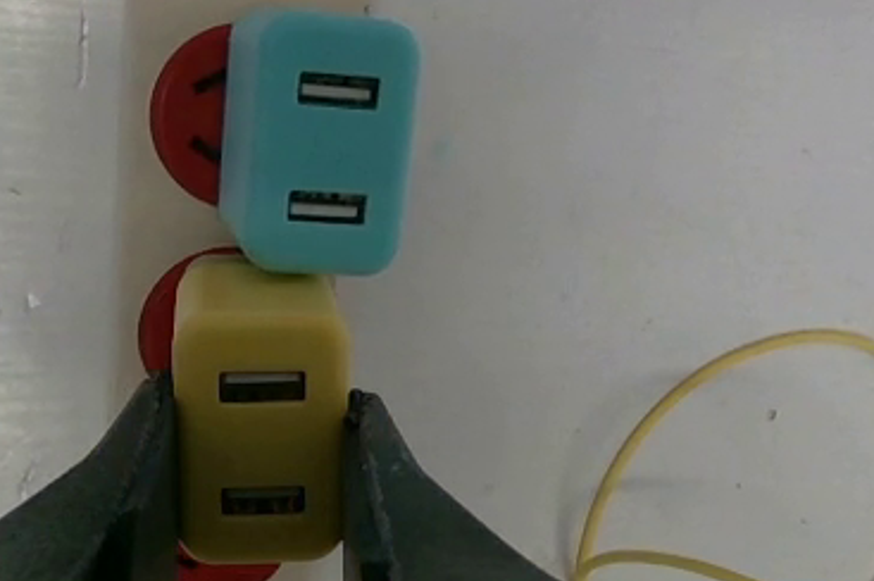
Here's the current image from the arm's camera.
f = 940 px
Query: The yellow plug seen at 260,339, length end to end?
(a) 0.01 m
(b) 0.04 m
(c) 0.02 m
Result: (b)
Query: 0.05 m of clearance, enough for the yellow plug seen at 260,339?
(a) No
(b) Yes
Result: (b)
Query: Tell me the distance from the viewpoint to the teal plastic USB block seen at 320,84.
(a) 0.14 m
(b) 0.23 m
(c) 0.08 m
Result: (a)
